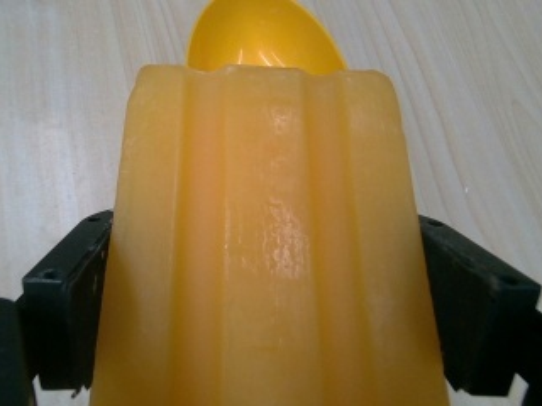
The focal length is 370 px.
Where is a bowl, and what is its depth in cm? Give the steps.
Location: (266, 32)
Endpoints: (192, 33), (331, 38)
Size in pixels = √((331 − 192)² + (38 − 33)²) = 139 px
True size ≈ 6.8 cm
Distance from the camera = focal length × true size ÷ size in pixels = 370 × 6.8 ÷ 139 = 18.1 cm
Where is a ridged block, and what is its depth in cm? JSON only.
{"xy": [266, 246], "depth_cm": 7.6}
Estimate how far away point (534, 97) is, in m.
0.23
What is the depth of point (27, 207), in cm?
20.8
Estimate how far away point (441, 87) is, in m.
0.23
